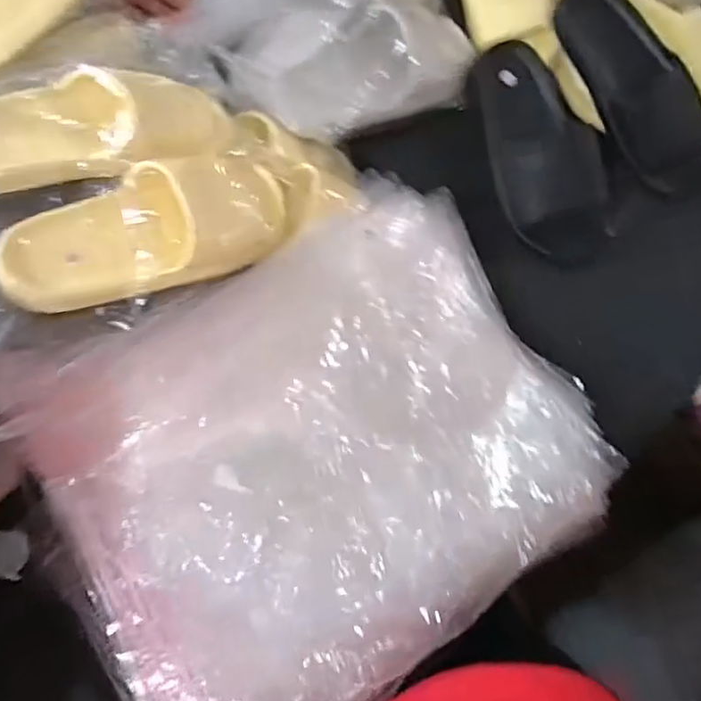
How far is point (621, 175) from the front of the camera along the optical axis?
0.718 metres

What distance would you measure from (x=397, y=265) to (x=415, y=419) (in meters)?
0.140

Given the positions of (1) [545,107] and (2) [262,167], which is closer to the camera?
(2) [262,167]

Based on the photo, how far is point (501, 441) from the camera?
54.8 centimetres

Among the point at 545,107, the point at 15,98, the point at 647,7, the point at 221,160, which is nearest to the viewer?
the point at 15,98

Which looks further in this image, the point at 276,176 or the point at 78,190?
the point at 276,176

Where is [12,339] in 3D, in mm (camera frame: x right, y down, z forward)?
(-251, -10, 466)

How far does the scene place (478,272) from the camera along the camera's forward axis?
1.875ft

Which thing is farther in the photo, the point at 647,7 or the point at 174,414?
the point at 647,7

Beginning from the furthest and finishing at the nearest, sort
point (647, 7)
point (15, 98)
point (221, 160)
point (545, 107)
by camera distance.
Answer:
point (647, 7)
point (545, 107)
point (221, 160)
point (15, 98)

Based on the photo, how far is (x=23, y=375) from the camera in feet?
1.582

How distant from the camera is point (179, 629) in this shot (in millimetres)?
479

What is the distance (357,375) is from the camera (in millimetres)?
559

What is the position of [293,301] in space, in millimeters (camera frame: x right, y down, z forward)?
(-50, -46, 550)

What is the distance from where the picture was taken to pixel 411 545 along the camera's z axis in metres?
0.512

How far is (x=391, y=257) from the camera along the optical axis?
0.559 metres

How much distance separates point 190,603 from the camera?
489 mm

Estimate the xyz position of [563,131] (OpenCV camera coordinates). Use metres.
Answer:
(0.244, -0.254, 0.695)

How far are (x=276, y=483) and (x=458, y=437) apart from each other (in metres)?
0.163

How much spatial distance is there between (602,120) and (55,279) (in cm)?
61.9

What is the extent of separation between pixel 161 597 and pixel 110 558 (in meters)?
0.051

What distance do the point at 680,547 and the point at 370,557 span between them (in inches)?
18.88
